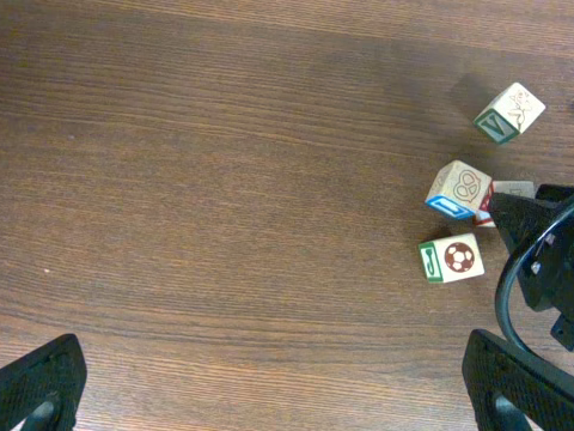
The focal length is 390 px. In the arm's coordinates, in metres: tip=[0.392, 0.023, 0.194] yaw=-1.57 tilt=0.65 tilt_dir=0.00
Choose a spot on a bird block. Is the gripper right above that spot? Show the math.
Bird block: pixel (513, 109)
Spot straight below the gripper: (272, 313)
Error right in the picture ≈ 0.180 m
Error up in the picture ≈ 0.155 m
Picture right, in the arm's axes = (cos(yaw), sin(yaw)) = (cos(-1.57), sin(-1.57)) = (0.001, -1.000)
Picture up, in the arm's axes = (-sin(yaw), cos(yaw)) = (1.000, 0.001)
Move = error right · picture right + error up · picture up = 0.180 · (0.001, -1.000) + 0.155 · (1.000, 0.001) = (0.155, -0.180) m
Target = tip + move = (0.392, 0.023) + (0.155, -0.180) = (0.547, -0.157) m
Distance to move = √(0.155² + (-0.180)²) = 0.238 m
Lined up (within 0.02 m)? 0.238 ≥ 0.02, so no
